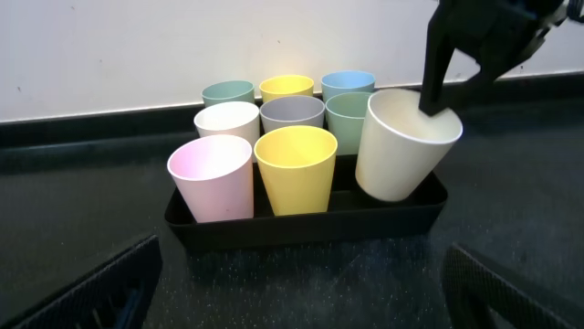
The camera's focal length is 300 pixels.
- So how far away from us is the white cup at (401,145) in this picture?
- Its depth is about 22.9 centimeters.
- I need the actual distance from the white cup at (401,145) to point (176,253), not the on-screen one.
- It's about 23.0 centimeters.
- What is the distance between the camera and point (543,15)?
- About 17.3 centimeters from the camera.
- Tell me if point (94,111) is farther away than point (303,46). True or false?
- true
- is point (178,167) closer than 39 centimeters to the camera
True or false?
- true
